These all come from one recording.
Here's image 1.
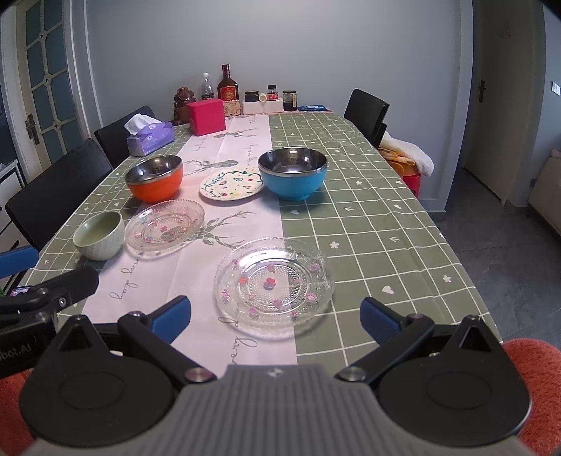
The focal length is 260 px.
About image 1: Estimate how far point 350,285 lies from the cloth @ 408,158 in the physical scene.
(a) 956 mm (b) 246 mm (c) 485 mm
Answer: (a)
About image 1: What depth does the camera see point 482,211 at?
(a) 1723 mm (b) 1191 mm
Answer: (a)
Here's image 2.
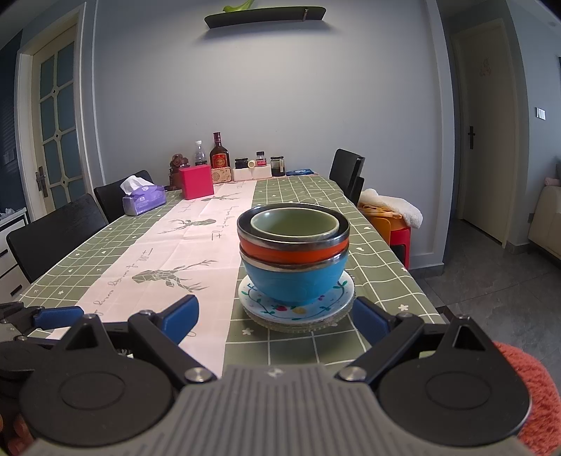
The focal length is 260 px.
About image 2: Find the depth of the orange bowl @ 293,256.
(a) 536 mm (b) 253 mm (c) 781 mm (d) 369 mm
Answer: (b)
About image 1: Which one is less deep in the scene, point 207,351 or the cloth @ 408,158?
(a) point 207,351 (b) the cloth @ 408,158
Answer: (a)
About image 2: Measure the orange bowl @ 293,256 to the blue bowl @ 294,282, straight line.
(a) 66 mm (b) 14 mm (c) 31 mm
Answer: (c)
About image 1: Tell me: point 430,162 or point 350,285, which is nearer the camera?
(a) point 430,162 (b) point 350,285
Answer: (b)
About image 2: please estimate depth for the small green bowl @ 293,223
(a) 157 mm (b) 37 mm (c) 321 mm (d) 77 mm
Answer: (c)
